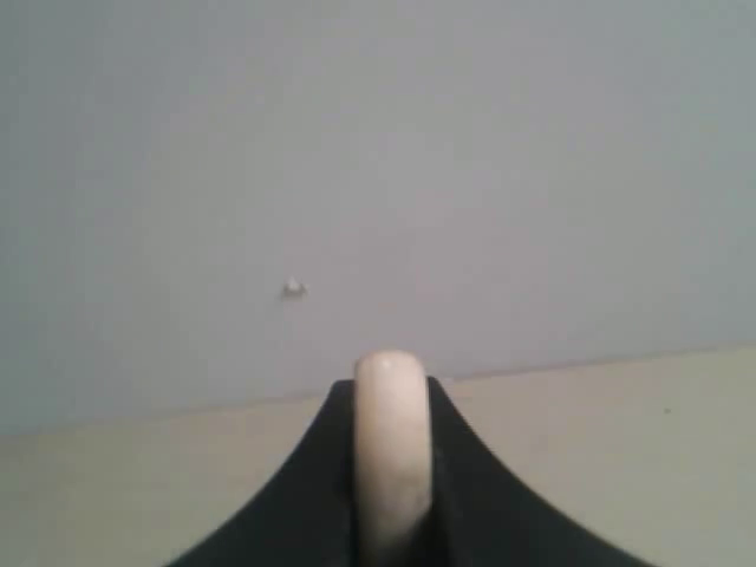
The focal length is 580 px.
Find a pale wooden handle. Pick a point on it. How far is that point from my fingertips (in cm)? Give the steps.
Where the fingertips would meet: pixel (373, 415), depth ~ 12.0 cm
Pale wooden handle: pixel (392, 414), depth ~ 9.1 cm
Ahead = object depth - fingertip depth = 9.1 - 12.0 = -2.9 cm
Right of the fingertips ~ 0.3 cm
Down from the fingertips ~ -0.8 cm
Total distance = sqrt(ahead**2 + right**2 + down**2) = sqrt((-2.9)**2 + 0.3**2 + (-0.8)**2) = 3.0 cm
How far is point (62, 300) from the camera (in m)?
0.596
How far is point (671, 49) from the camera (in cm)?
34.8
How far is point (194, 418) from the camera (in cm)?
61.7
